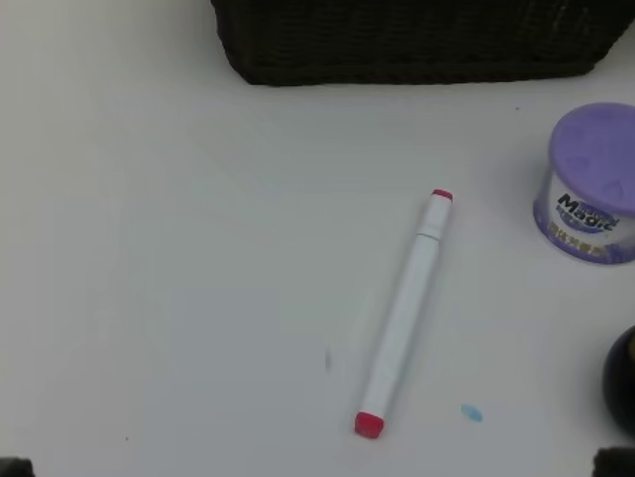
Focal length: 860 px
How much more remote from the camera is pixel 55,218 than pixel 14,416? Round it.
4 in
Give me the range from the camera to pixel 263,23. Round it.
24 in
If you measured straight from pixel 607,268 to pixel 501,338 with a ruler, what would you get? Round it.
4 in
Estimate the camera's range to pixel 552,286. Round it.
23 in
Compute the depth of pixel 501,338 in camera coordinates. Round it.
22 in
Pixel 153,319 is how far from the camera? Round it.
22 in
